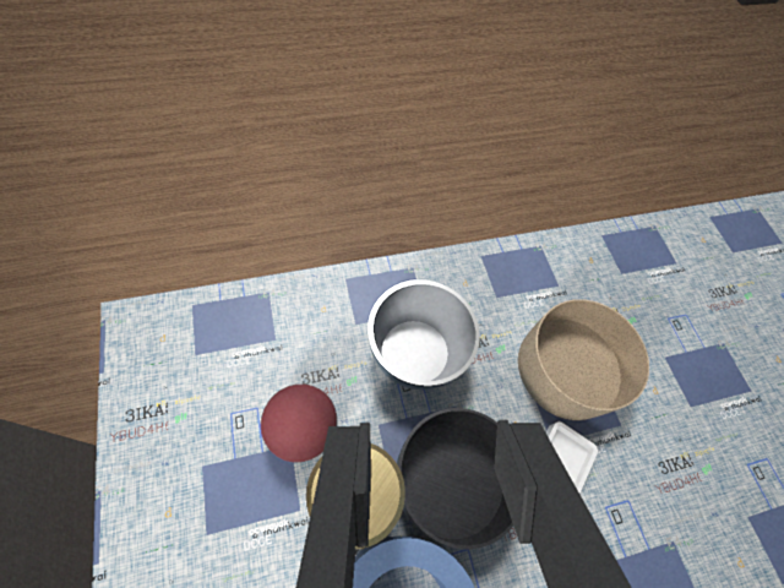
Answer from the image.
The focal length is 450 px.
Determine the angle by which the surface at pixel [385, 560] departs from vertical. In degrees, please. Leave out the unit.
90

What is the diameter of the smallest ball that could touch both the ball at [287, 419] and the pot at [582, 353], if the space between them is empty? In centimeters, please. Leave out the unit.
19.3

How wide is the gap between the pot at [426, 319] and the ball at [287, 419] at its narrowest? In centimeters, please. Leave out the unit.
5.2

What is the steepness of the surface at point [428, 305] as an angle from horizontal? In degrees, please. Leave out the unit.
75

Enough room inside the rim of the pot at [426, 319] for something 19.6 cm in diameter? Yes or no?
No.

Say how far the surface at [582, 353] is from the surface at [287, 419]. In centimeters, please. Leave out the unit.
31.3

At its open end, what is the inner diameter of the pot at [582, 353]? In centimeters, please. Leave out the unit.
10.8

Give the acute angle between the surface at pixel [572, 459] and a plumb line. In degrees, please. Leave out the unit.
90

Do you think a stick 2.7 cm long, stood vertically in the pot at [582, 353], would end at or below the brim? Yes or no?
Yes.

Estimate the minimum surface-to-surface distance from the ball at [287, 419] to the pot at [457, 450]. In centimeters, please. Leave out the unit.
5.9

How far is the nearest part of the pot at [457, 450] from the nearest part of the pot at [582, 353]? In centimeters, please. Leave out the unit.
6.3

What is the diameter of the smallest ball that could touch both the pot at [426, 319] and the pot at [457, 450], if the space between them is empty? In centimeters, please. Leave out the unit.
2.1

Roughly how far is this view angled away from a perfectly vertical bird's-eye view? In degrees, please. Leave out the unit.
27

